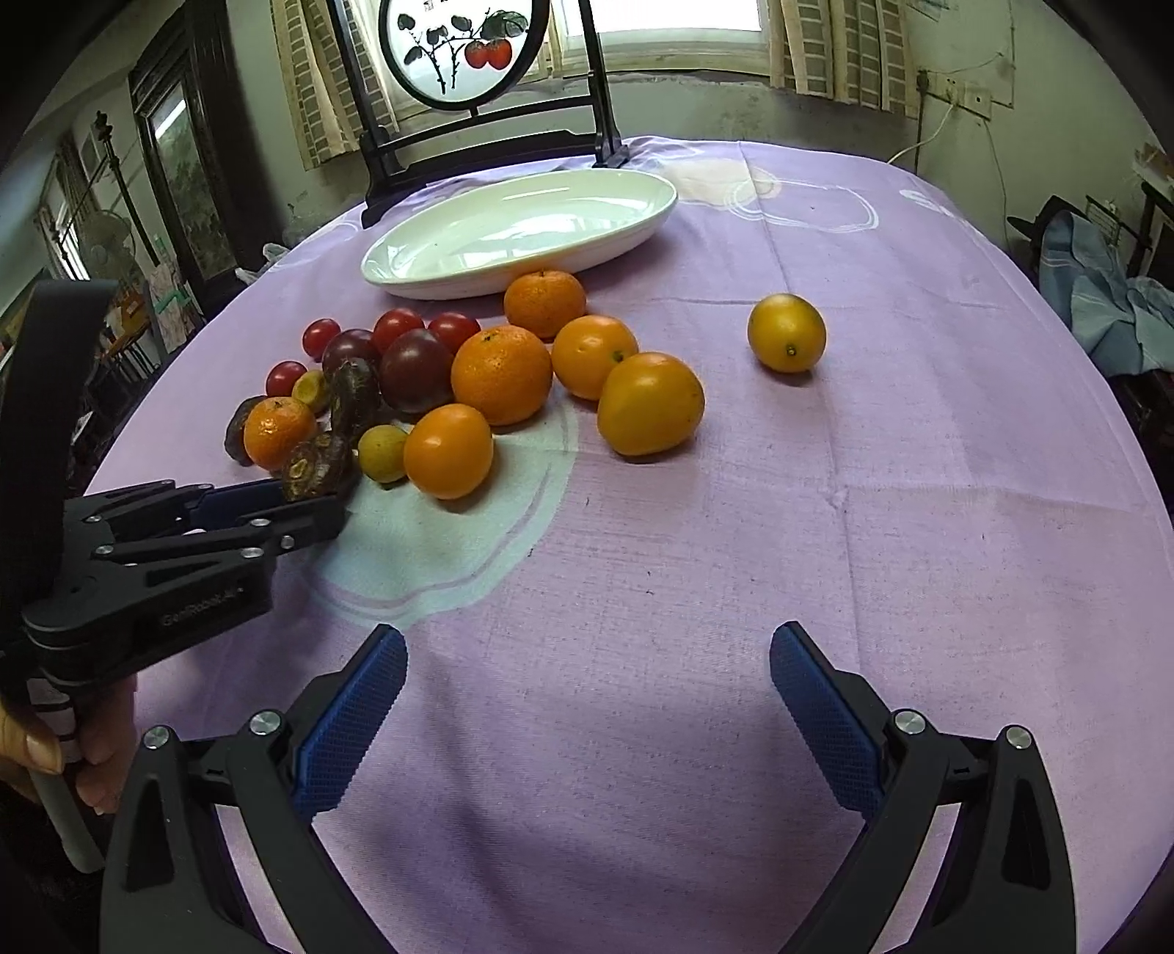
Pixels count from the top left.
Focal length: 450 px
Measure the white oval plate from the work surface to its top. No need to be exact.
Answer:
4 centimeters
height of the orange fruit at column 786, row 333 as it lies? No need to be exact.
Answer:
3 centimeters
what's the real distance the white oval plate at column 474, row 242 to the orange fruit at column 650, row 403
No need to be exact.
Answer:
29 centimeters
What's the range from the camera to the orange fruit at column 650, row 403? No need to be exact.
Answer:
15 centimeters
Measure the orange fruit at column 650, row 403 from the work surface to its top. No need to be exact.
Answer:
3 centimeters
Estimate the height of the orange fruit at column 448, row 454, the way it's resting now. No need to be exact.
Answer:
3 centimeters
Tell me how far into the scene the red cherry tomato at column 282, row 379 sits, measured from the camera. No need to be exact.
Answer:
23 centimeters
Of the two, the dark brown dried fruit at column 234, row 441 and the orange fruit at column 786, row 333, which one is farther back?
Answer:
The dark brown dried fruit
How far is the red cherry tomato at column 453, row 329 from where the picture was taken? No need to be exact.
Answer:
21 centimeters
